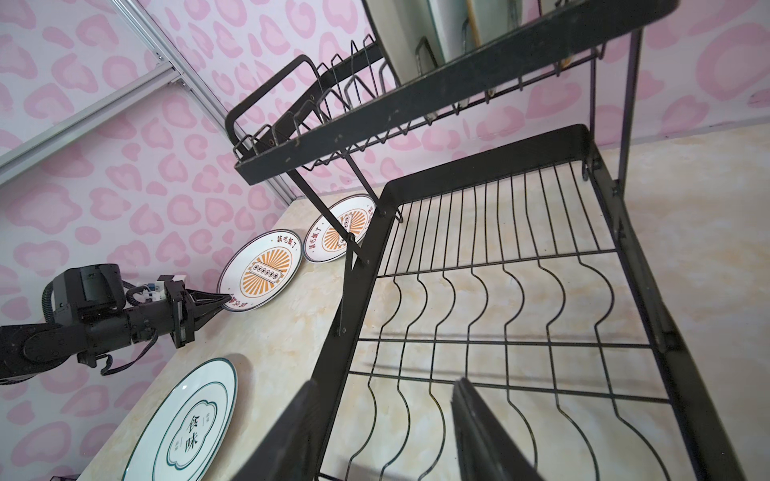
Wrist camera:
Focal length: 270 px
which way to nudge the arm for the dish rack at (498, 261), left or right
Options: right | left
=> right
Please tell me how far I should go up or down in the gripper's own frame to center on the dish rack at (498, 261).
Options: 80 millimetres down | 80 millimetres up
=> 80 millimetres down
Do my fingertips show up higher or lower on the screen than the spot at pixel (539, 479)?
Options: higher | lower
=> higher
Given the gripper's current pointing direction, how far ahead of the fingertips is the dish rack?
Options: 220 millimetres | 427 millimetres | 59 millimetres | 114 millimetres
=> 220 millimetres
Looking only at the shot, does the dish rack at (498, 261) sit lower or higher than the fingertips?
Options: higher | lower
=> higher
